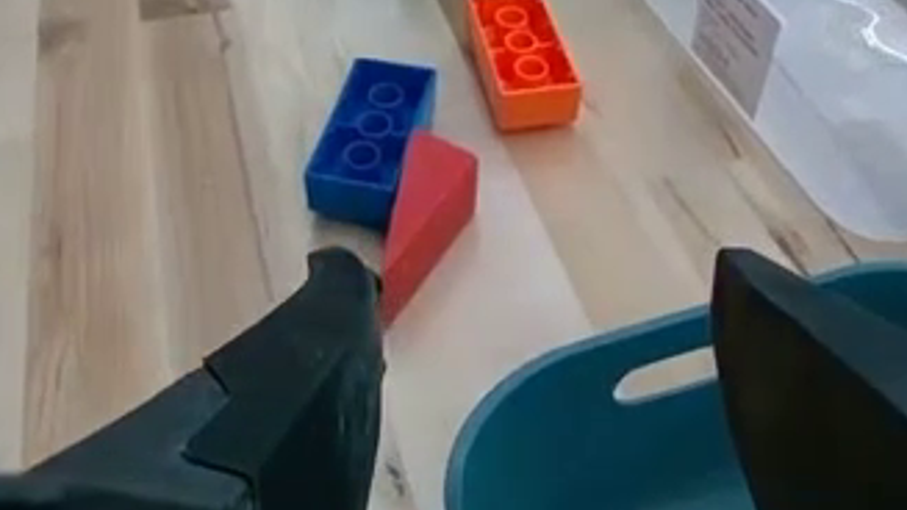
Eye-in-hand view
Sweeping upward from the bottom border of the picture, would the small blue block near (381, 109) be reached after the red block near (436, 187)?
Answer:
yes
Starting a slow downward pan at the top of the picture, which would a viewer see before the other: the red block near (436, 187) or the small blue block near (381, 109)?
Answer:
the small blue block
